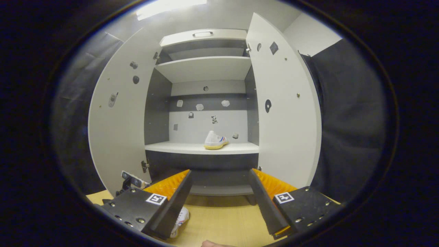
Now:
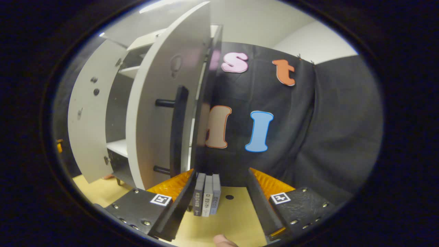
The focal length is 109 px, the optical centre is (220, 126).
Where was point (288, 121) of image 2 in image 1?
hidden
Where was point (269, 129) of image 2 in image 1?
hidden
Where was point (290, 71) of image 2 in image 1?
hidden
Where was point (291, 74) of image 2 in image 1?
hidden
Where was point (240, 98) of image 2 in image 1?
hidden
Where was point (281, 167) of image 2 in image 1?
hidden
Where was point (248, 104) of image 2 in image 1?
hidden
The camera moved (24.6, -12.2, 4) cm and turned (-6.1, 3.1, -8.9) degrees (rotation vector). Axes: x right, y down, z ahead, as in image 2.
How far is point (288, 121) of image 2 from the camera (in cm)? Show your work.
In image 1: hidden, so can't triangulate
Depth ≈ 67.3 cm
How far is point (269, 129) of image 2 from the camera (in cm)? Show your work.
In image 1: hidden, so can't triangulate
Depth ≈ 69.9 cm
